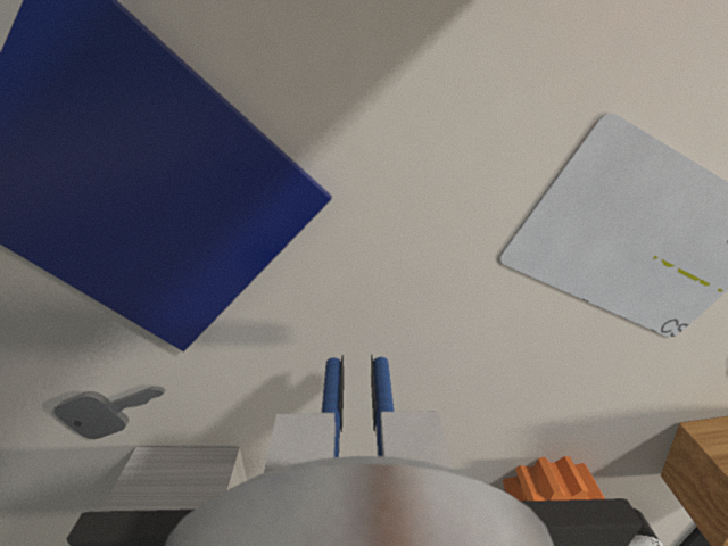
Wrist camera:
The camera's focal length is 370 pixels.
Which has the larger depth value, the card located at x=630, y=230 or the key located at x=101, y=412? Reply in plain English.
I think the key.
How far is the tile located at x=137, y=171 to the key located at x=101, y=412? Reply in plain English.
Roughly 11.5 centimeters.
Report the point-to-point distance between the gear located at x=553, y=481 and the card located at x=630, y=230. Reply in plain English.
Around 12.6 centimeters, point to point.
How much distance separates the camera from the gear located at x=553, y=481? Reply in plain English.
17.6 centimeters from the camera.
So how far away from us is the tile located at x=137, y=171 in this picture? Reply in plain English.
Around 10.8 centimeters.
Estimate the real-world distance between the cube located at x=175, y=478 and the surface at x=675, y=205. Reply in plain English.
Close to 22.1 centimeters.
